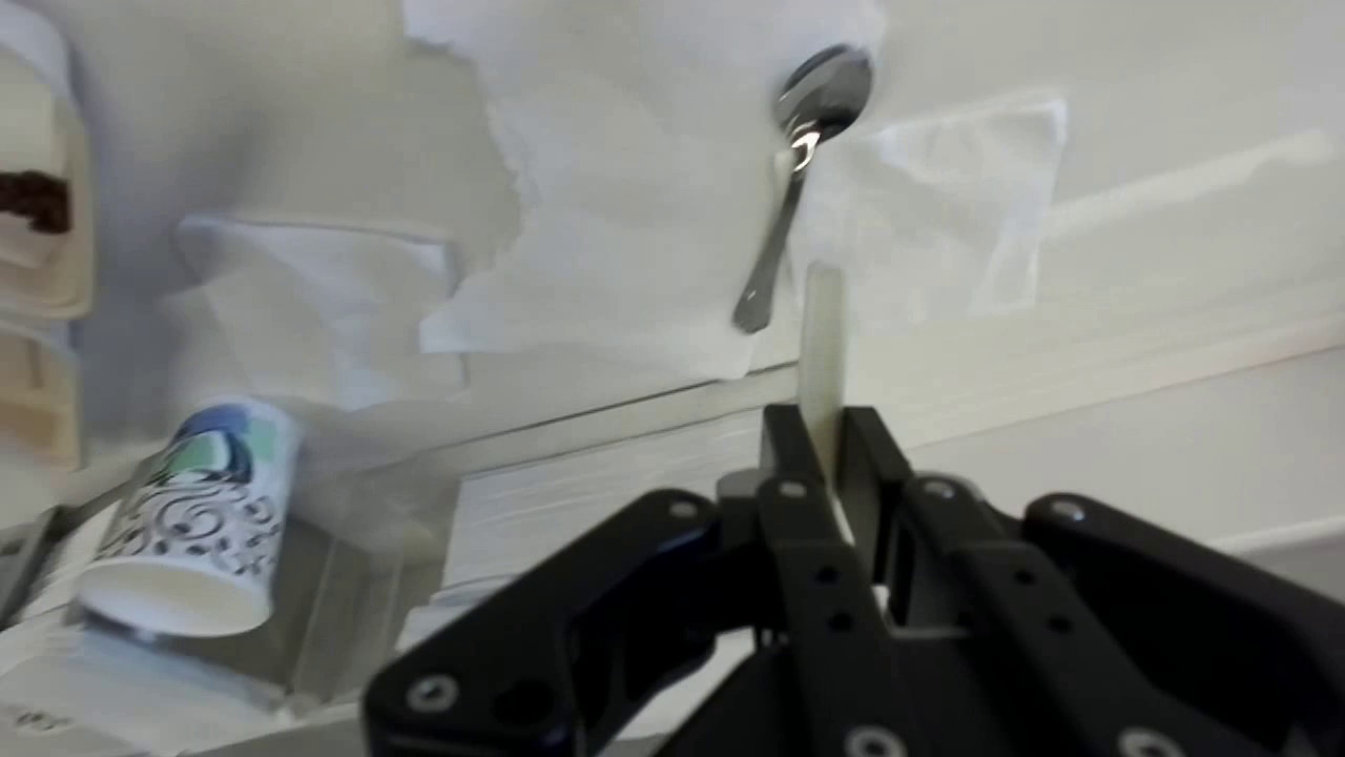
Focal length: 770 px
I'm curious how long the cup @ (174, 579) is. Use millimetres. No need to be exact. Spell it out.
Answer: One hundred twenty-three millimetres.
Please estimate how far the metal spoon @ (824, 96) lies from the cup @ (174, 579). Use millimetres. No need to be exact. Spell it out.
Answer: Three hundred eighty-six millimetres.
i need the depth for the cup @ (174, 579)
Use millimetres. No need to be exact. Spell it out.
Answer: Three hundred eighty-eight millimetres.
Looking at this photo, what's the depth of the metal spoon? Use millimetres. No need to be exact. Spell it out.
Answer: Three hundred two millimetres.
